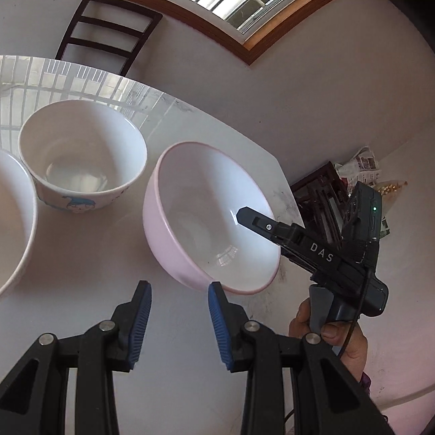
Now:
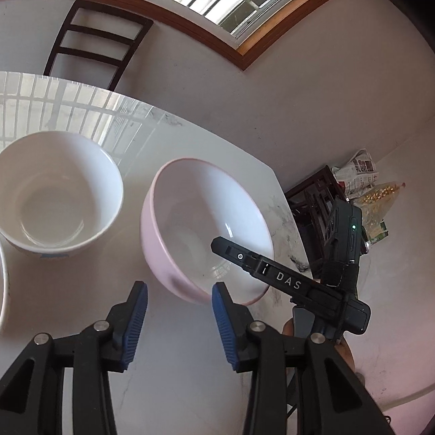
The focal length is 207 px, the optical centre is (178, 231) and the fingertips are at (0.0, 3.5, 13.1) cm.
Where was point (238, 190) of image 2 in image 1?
[243, 175]
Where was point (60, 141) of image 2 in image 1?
[84, 110]
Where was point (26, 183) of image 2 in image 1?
[48, 148]
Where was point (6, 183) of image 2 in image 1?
[31, 144]
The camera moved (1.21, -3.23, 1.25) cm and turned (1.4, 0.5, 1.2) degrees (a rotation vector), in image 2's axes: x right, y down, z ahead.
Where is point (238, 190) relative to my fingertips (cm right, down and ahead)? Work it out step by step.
Match in image 1: (243, 175)
Lens distortion: too large to triangulate
Depth ≈ 21.8 cm
Right of the camera ≈ 6.6 cm
Down from the camera ≈ -4.6 cm
Offset = (right, down, depth) − fingertips = (6.6, -4.6, 21.8) − (0.0, 3.5, 13.1) = (6.6, -8.1, 8.7) cm
Between the fingers? no
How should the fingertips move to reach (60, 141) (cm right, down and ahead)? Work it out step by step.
Match in image 1: (84, 110)
Lens distortion: too large to triangulate
Depth ≈ 15.7 cm
Right of the camera ≈ -11.0 cm
Down from the camera ≈ -8.3 cm
Offset = (right, down, depth) − fingertips = (-11.0, -8.3, 15.7) − (0.0, 3.5, 13.1) = (-11.0, -11.8, 2.6) cm
Between the fingers? no
